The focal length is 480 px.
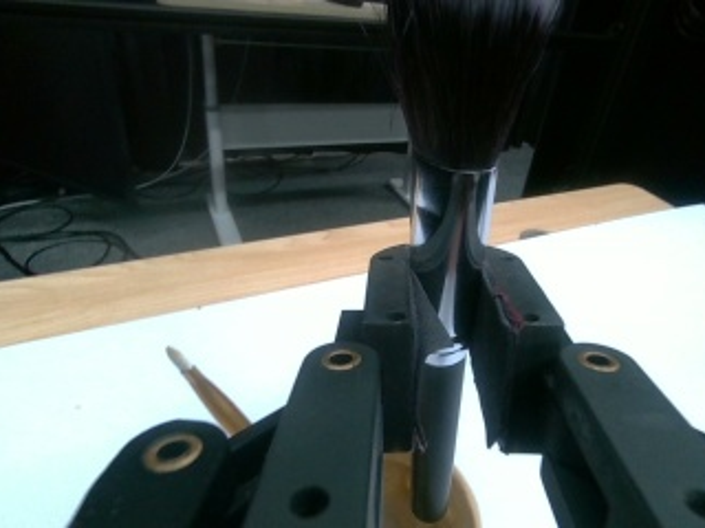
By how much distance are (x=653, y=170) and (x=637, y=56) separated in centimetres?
32.2

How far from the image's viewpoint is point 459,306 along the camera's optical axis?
0.305ft

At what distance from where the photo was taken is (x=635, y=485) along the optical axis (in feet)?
0.153

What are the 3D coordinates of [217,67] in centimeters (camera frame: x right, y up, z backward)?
(-39.7, 58.4, -144.5)

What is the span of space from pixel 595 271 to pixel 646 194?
288mm

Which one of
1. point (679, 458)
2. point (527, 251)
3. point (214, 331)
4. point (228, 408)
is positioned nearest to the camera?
point (679, 458)

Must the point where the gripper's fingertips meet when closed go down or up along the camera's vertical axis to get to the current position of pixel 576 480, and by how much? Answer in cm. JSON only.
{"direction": "down", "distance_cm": 2.4}

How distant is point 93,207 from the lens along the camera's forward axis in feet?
5.516

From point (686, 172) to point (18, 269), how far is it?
183.5 cm

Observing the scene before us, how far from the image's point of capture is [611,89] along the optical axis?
129.1 cm

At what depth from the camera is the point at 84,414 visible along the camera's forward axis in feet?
0.872

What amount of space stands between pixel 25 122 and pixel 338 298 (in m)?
1.479

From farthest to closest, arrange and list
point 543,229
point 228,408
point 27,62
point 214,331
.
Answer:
point 27,62
point 543,229
point 214,331
point 228,408

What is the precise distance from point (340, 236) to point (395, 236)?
54mm

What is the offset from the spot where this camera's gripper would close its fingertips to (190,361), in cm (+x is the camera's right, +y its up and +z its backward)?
(-11.9, -5.3, -19.0)

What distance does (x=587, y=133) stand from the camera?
54.32 inches

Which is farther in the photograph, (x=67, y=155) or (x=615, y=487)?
(x=67, y=155)

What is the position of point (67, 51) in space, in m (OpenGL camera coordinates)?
(-0.745, 0.559, -1.312)

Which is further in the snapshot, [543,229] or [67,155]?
[67,155]

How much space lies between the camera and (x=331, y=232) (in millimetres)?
466

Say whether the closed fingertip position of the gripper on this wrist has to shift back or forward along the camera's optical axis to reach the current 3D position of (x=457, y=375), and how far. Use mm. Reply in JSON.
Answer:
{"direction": "back", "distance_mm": 26}

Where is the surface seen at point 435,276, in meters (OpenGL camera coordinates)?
(0.016, -0.002, -0.091)

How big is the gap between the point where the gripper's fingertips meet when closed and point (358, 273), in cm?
27.6

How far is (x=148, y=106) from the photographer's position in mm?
1552

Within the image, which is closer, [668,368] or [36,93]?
[668,368]

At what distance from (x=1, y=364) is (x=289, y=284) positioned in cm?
18.8

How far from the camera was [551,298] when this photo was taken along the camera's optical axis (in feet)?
1.248
